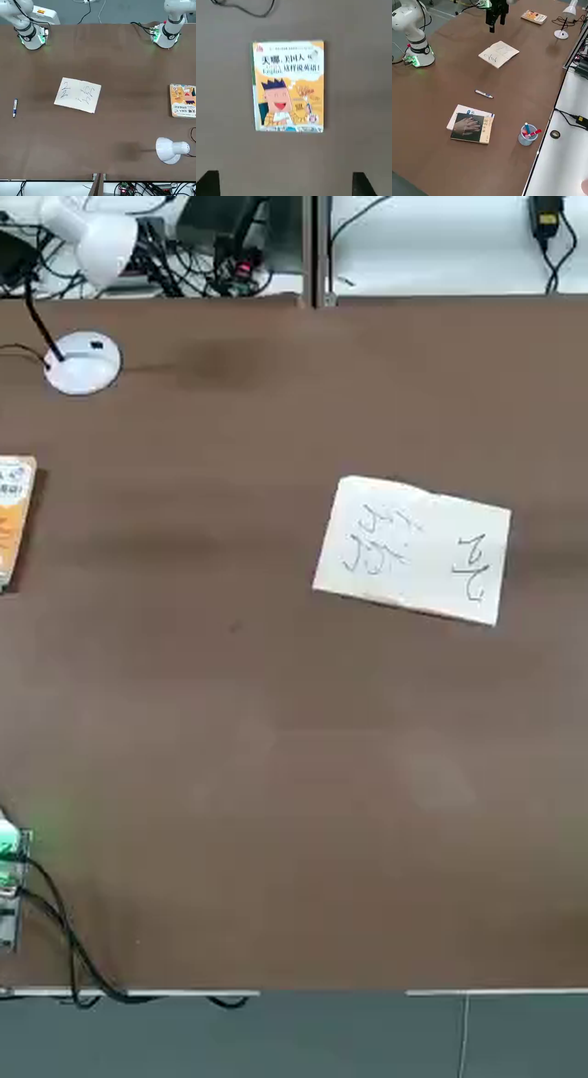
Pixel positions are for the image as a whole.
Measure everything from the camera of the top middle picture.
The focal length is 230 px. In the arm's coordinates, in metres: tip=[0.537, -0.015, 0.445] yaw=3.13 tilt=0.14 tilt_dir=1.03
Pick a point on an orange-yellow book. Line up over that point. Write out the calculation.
Orange-yellow book: pixel (289, 87)
Spot straight below the gripper: (311, 79)
Gap right in the image ~ -0.055 m
Gap up in the image ~ -0.022 m
Image right, in the arm's axes = (cos(yaw), sin(yaw)) = (cos(3.13), sin(3.13)) = (-1.000, 0.012)
Image up, in the arm's axes = (-sin(yaw), cos(yaw)) = (-0.012, -1.000)
Move = gap right * image right + gap up * image up = -0.055 * (-1.000, 0.012) + (-0.022) * (-0.012, -1.000) = (0.055, 0.021) m
Target = tip + move = (0.537, -0.015) + (0.055, 0.021) = (0.592, 0.006) m
Length of the move = sqrt(0.055**2 + 0.021**2) = 0.059 m
Already lined up (within 0.02 m)? 0.059 >= 0.02, so no
